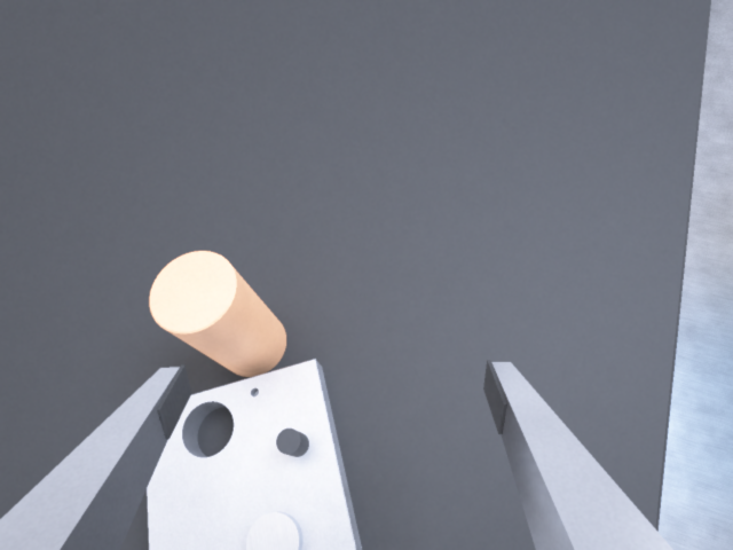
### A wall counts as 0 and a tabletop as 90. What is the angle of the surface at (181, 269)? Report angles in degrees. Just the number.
90

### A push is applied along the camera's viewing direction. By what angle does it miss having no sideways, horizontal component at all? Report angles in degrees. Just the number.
26

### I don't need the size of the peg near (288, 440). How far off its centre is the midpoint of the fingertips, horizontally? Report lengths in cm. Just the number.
3.7

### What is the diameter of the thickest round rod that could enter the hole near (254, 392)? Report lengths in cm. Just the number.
0.4

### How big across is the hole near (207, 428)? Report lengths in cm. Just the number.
2.6

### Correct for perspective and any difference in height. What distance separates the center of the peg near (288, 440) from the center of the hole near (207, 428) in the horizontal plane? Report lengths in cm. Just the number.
4.6

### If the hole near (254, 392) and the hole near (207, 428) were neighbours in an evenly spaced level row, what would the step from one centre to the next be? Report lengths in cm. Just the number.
2.8

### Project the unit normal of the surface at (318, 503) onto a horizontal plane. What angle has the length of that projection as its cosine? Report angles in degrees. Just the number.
90

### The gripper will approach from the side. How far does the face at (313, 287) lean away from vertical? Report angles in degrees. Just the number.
90

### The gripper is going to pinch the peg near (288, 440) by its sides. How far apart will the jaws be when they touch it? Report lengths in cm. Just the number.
1.1

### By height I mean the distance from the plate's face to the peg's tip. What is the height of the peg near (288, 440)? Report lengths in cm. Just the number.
1.7

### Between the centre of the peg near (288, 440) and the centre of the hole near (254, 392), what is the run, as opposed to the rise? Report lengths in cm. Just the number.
3.4

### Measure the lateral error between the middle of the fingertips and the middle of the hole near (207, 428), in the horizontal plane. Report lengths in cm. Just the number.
8.2

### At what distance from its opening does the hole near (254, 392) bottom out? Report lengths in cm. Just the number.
0.6

